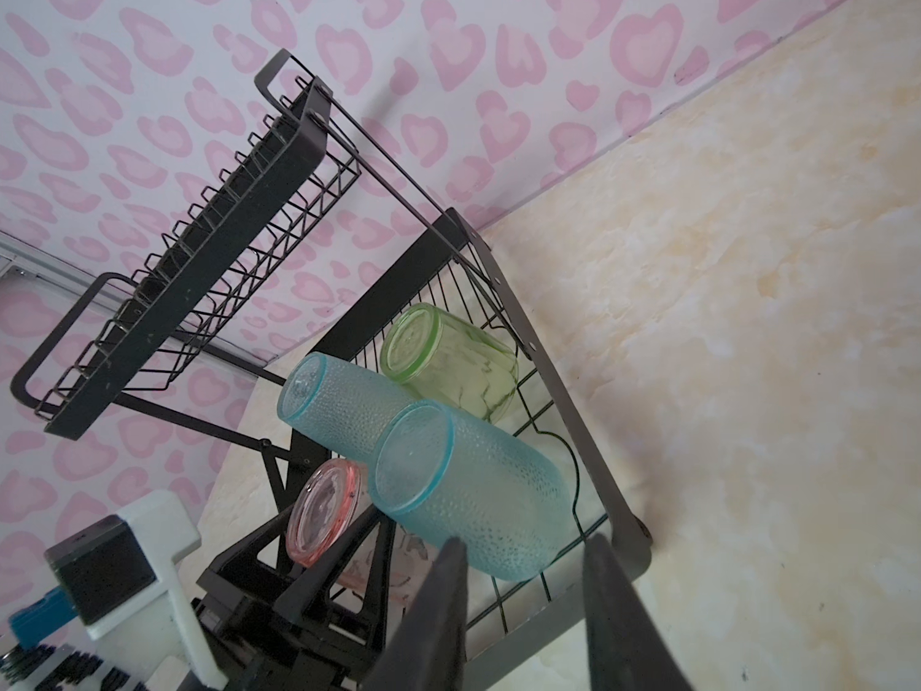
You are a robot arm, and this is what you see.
**Discarding the one that sits higher in the picture, which of the green cup @ 450,363 or the pink cup @ 323,515 is kept?**
the pink cup

**Answer true or false: in the wrist camera view, the gripper is to the left of the green cup @ 450,363.**
false

**In pixel coordinates where y counts downward from the top row, which of the pink cup @ 323,515 or the green cup @ 450,363 has the larger y value?**
the pink cup

**If grasping right here misses the green cup @ 450,363, should the retry be further to the left or right in the camera view?**
left

